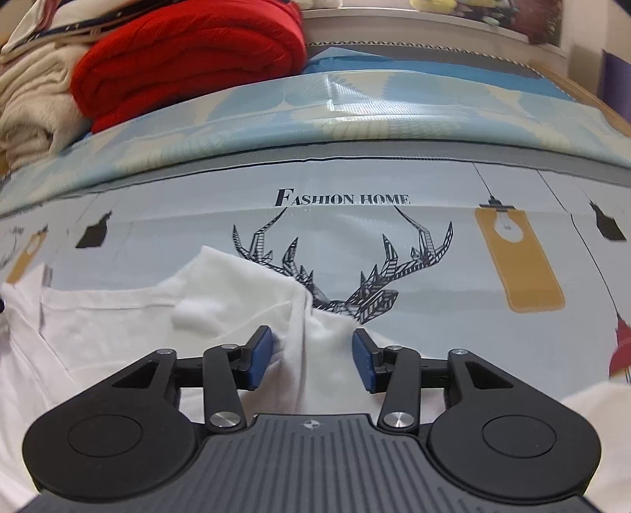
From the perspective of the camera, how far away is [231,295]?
199mm

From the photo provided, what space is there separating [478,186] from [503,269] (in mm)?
107

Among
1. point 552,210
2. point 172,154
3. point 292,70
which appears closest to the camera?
point 552,210

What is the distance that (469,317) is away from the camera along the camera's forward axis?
173mm

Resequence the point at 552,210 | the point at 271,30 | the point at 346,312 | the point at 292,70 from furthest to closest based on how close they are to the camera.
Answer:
the point at 292,70 > the point at 271,30 > the point at 552,210 > the point at 346,312

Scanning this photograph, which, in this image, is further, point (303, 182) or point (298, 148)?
point (298, 148)

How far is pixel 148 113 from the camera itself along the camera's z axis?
52.2cm

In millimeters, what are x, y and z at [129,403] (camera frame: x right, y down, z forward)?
(-43, 34, 55)

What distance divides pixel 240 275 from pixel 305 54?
1.718 ft

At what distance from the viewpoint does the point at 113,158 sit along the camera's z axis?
40.5cm

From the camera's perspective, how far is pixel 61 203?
359 mm

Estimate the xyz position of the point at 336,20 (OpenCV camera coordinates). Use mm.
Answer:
(87, -812, 738)

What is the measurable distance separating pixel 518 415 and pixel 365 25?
1085 mm

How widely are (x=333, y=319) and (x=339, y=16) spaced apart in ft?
3.35

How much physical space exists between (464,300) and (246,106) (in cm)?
43.9

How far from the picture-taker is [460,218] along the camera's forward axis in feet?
0.76

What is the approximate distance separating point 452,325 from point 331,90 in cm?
43.1

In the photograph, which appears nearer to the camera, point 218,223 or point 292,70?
point 218,223

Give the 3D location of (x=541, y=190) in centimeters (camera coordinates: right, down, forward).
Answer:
(25.8, -8.2, 24.7)

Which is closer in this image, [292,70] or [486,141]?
[486,141]

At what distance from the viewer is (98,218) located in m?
0.30

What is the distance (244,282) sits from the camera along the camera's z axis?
20.1cm

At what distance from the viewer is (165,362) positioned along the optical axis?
0.258ft
